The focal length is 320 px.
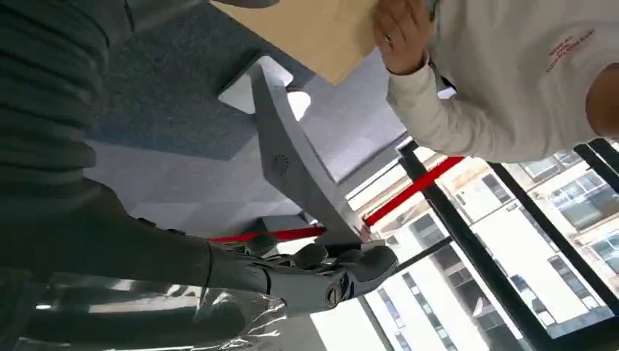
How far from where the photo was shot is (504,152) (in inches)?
32.78

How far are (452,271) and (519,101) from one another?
2929 millimetres

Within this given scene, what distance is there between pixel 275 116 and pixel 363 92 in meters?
0.999

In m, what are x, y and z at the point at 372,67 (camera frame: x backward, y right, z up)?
(-1.999, 0.397, 0.698)

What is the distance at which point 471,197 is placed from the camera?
3145 millimetres

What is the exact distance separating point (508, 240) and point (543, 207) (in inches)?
16.56

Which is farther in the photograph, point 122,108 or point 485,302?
point 485,302

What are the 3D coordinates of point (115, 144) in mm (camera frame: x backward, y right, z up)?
(-1517, -940, 161)

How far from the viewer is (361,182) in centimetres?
340.7

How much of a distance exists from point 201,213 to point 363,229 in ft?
5.333

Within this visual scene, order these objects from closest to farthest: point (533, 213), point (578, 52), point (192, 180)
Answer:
point (578, 52)
point (192, 180)
point (533, 213)

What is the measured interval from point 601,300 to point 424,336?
1.566 m

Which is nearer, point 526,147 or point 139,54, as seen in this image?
point 526,147

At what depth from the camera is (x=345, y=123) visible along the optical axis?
243.7cm

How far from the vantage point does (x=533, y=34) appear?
743 millimetres

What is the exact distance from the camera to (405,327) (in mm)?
3468

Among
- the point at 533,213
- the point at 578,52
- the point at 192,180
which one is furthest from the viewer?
the point at 533,213

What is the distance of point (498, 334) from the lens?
9.823ft

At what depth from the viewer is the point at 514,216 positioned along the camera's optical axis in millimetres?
2912

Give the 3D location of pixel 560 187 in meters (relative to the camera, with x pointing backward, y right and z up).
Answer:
(-2.733, 2.196, -0.086)

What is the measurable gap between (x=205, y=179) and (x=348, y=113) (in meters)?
1.124

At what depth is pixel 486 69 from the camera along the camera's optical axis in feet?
2.616

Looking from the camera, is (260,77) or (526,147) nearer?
(526,147)
